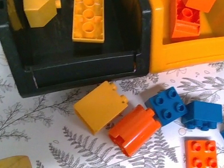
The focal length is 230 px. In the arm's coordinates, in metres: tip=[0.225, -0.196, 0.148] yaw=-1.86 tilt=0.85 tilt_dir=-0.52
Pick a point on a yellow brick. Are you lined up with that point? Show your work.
Yellow brick: pixel (101, 107)
Going straight down, the gripper lands at: (108, 167)
Gap right in the image ≈ -0.012 m
Gap up in the image ≈ 0.051 m
Image right, in the arm's axes = (cos(yaw), sin(yaw)) = (cos(-1.86), sin(-1.86)) = (-0.285, -0.958)
Image up, in the arm's axes = (-sin(yaw), cos(yaw)) = (0.958, -0.285)
Move = gap right × image right + gap up × image up = -0.012 × (-0.285, -0.958) + 0.051 × (0.958, -0.285) = (0.052, -0.003) m
New position = tip + move = (0.225, -0.196) + (0.052, -0.003) = (0.277, -0.199) m
Length of the move = √(0.052² + (-0.003)²) = 0.052 m
Lined up (within 0.02 m)? 0.052 ≥ 0.02, so no
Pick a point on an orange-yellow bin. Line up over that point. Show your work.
Orange-yellow bin: pixel (195, 53)
Going straight down, the gripper lands at: (108, 167)
Gap right in the image ≈ 0.082 m
Gap up in the image ≈ 0.109 m
Image right, in the arm's axes = (cos(yaw), sin(yaw)) = (cos(-1.86), sin(-1.86)) = (-0.285, -0.958)
Image up, in the arm's axes = (-sin(yaw), cos(yaw)) = (0.958, -0.285)
Move = gap right × image right + gap up × image up = 0.082 × (-0.285, -0.958) + 0.109 × (0.958, -0.285) = (0.081, -0.110) m
New position = tip + move = (0.225, -0.196) + (0.081, -0.110) = (0.306, -0.306) m
Length of the move = √(0.081² + (-0.110)²) = 0.137 m
Lined up before the move (within 0.02 m)? 0.137 ≥ 0.02, so no
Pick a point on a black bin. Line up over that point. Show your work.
Black bin: pixel (80, 67)
Going straight down, the gripper lands at: (108, 167)
Gap right in the image ≈ -0.032 m
Gap up in the image ≈ 0.083 m
Image right, in the arm's axes = (cos(yaw), sin(yaw)) = (cos(-1.86), sin(-1.86)) = (-0.285, -0.958)
Image up, in the arm's axes = (-sin(yaw), cos(yaw)) = (0.958, -0.285)
Move = gap right × image right + gap up × image up = -0.032 × (-0.285, -0.958) + 0.083 × (0.958, -0.285) = (0.089, 0.007) m
New position = tip + move = (0.225, -0.196) + (0.089, 0.007) = (0.314, -0.189) m
Length of the move = √(0.089² + 0.007²) = 0.089 m
Lined up before the move (within 0.02 m)? 0.089 ≥ 0.02, so no
